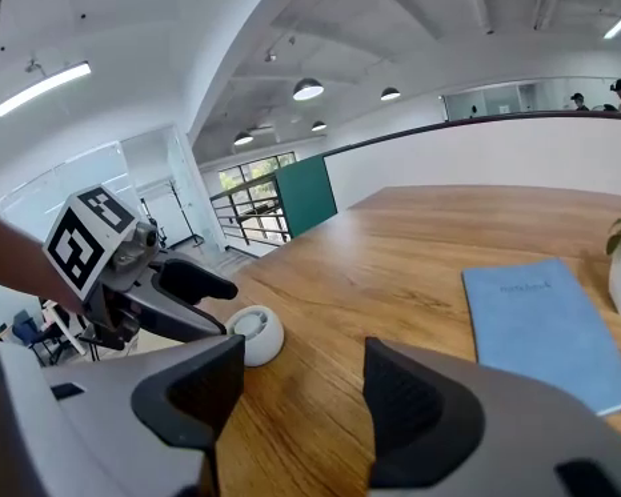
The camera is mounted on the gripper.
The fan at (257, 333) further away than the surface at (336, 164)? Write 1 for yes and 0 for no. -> 0
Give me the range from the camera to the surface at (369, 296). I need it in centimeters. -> 28.2 cm
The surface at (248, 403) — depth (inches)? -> 7.0 in
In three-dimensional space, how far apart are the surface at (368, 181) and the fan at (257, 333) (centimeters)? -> 91.2 cm
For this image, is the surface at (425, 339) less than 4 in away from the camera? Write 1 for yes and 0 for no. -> 0
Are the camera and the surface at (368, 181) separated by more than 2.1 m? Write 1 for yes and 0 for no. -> 0
